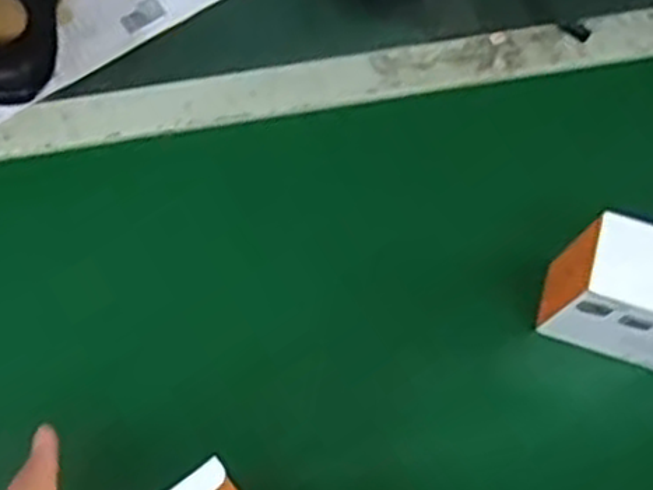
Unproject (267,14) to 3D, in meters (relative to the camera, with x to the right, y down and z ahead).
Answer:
(-0.051, -0.196, 0.831)

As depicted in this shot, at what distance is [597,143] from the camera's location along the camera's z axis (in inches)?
34.46

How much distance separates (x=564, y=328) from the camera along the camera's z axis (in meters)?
0.726

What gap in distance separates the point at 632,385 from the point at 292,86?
17.84 inches

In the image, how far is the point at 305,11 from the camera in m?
0.833

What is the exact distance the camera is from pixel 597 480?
3.325ft

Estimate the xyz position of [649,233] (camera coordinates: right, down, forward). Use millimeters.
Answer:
(219, -8, 675)

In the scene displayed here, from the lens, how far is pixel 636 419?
0.980 m

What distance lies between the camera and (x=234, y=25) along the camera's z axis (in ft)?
2.715

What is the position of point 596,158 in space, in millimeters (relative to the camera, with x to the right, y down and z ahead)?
(239, -77, 883)

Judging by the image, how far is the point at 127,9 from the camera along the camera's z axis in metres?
0.812

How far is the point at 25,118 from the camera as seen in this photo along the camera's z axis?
2.544 feet

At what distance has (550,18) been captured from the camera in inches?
34.00
